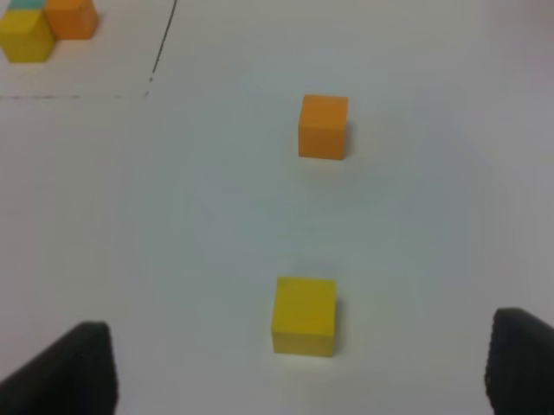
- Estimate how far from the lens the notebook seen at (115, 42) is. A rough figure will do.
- not found
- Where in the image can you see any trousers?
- not in the image
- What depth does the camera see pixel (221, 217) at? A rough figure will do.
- 14 inches
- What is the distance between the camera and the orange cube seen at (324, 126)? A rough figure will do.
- 15 inches
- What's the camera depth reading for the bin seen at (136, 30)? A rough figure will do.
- not in frame
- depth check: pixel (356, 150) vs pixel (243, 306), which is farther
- pixel (356, 150)
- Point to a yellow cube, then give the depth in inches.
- (304, 316), 11 inches
